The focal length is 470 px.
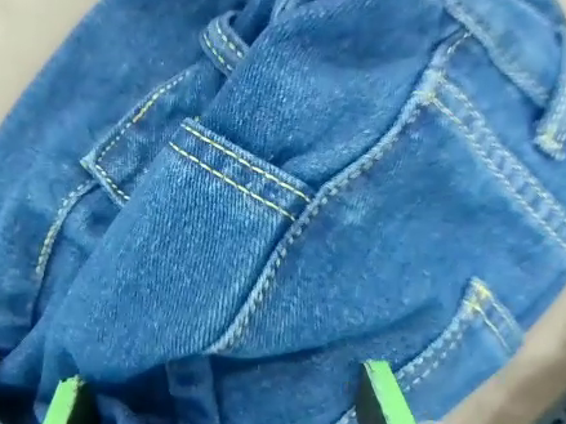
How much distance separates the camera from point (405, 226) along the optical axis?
0.439 feet

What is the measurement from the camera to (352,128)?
0.395ft

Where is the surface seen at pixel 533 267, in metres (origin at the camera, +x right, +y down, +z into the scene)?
(0.087, 0.017, 0.147)

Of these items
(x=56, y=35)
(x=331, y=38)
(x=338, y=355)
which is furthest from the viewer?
(x=56, y=35)

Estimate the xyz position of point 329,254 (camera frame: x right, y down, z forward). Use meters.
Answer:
(0.013, 0.011, 0.127)

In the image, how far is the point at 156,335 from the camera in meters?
0.121

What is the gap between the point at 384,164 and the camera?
4.91 inches

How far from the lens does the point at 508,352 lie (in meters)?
0.155

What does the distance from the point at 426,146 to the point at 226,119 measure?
0.055m

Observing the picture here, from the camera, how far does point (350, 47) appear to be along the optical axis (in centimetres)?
11.8

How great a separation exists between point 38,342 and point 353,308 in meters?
0.105

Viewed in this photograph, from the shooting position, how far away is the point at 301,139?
0.119 metres

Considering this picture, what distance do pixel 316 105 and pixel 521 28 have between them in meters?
0.077

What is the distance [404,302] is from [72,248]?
0.107 meters

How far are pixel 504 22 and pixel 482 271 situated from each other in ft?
0.264

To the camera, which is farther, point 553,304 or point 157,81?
point 553,304

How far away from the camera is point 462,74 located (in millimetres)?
126

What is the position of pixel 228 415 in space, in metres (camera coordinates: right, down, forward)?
(-0.017, 0.066, 0.142)

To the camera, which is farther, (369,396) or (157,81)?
(157,81)

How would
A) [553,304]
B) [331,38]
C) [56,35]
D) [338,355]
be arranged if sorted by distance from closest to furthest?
[331,38] → [338,355] → [56,35] → [553,304]

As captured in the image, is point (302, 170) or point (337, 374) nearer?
point (302, 170)

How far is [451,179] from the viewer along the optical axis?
132 millimetres

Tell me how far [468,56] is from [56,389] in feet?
0.531
